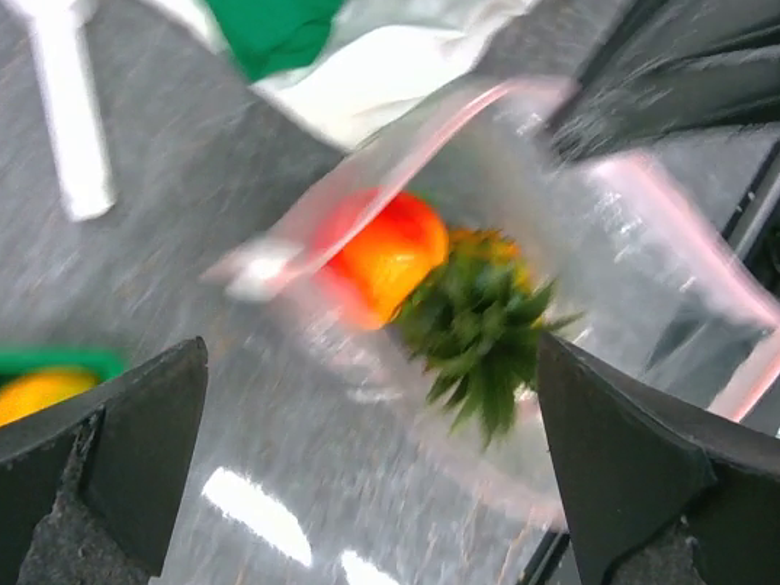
Horizontal alignment with the yellow fruit located at (34,392) requires moving which way, left or right?
left
Measured only along the gripper's pointing direction, how far away from the fingertips is the yellow fruit located at (34,392)? Report lengths in mm. A rough figure will do.
91
